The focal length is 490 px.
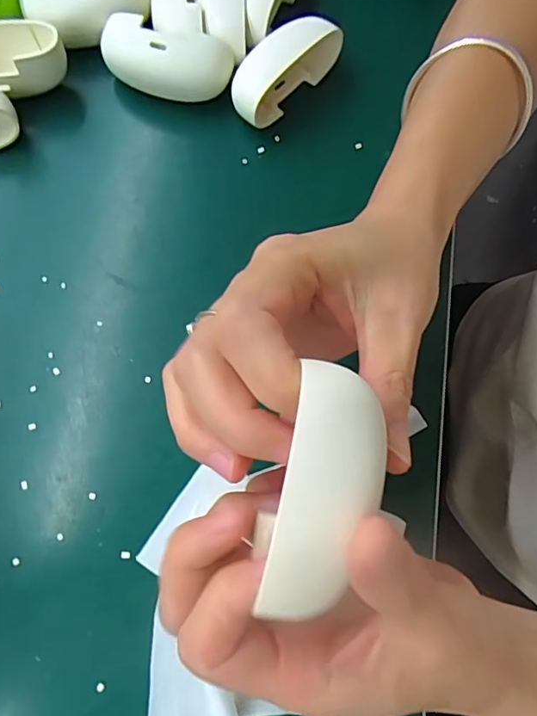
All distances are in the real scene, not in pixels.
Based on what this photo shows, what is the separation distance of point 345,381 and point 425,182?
11.2 centimetres

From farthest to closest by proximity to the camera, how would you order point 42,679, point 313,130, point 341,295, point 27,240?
point 313,130, point 27,240, point 42,679, point 341,295

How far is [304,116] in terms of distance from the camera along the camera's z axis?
286mm

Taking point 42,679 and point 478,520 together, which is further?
point 478,520

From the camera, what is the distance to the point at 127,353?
0.239m

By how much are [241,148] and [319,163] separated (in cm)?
4.6

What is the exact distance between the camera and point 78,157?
280 millimetres

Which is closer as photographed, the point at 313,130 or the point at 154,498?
the point at 154,498

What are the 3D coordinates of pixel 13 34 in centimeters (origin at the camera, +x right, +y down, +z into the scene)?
(-13.2, -16.6, 26.2)

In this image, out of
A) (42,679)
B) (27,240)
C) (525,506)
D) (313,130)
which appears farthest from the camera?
(525,506)

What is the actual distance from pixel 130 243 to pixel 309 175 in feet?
0.352

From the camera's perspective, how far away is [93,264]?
25.3 cm

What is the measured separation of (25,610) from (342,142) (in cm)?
28.9

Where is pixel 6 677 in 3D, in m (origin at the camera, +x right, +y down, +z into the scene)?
(-0.111, 0.136, 0.199)

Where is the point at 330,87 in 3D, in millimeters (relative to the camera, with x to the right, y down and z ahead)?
(36, -156, 293)

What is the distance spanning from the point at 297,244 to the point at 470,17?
0.179m

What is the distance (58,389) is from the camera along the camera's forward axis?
0.766ft

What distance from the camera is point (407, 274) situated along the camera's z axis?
16.3cm

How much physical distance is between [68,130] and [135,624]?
262 mm

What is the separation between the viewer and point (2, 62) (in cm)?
27.1

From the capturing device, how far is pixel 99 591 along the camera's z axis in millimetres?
209

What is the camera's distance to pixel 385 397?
0.140 m

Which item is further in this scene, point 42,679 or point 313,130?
point 313,130
